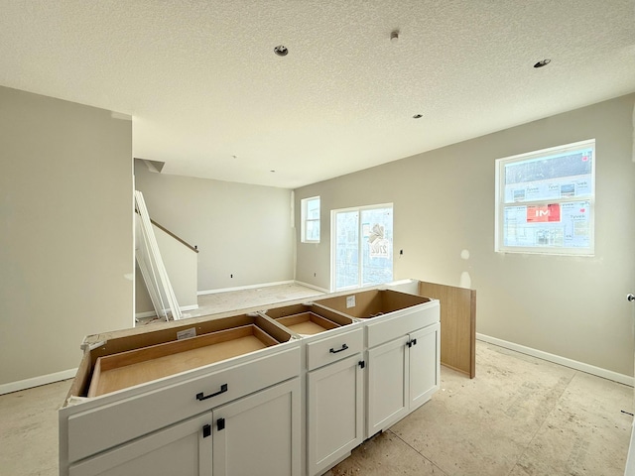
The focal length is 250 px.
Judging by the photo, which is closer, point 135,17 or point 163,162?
point 135,17

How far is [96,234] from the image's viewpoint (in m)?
2.58

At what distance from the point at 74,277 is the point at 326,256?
4.40 meters

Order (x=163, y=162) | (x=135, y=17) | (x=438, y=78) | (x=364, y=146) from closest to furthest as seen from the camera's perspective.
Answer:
(x=135, y=17)
(x=438, y=78)
(x=364, y=146)
(x=163, y=162)

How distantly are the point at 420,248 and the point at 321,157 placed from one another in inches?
86.6

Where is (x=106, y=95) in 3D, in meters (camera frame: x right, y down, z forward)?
(-1.97, -1.33, 2.32)

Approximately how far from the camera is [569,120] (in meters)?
2.60

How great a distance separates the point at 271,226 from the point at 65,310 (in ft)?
15.0

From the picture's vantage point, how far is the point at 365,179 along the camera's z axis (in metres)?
4.97

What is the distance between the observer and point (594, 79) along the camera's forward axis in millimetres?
2062

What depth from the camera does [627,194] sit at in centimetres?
227

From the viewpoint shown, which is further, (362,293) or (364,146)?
(364,146)

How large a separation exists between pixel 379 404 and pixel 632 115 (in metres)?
3.31

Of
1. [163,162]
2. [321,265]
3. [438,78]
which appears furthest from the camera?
[321,265]

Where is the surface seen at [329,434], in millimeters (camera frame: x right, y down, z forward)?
(69, 1094, 1384)

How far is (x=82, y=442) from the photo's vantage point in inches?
30.2

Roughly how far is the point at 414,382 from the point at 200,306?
418cm

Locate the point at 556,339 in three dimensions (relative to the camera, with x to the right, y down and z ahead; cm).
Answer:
(257, 109, 268)

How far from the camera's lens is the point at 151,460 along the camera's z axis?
89 cm

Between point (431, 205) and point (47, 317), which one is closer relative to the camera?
point (47, 317)

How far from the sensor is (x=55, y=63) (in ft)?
6.19

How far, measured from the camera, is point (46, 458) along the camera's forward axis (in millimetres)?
1572

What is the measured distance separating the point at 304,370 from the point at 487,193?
10.5 ft
